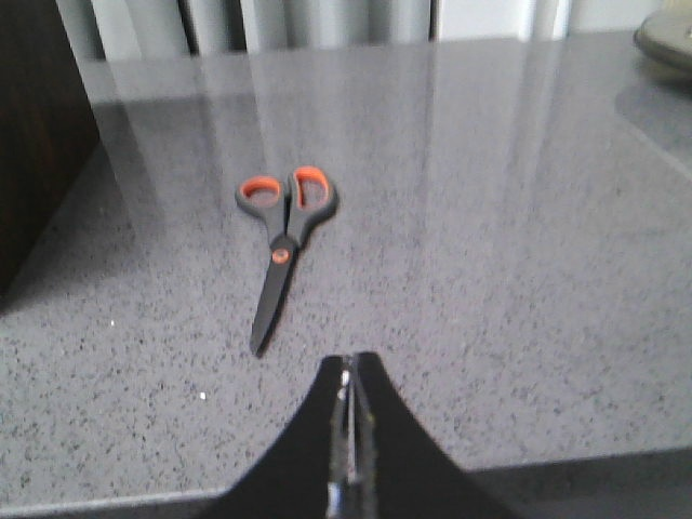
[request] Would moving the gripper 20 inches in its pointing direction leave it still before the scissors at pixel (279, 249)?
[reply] no
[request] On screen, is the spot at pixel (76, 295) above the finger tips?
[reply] Yes.
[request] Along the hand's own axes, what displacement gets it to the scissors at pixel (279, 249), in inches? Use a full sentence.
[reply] It's 1.8 inches to the left, 2.2 inches down and 9.3 inches forward in the gripper's frame.
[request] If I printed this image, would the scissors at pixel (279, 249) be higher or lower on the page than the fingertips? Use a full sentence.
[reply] The scissors at pixel (279, 249) is higher in the image.
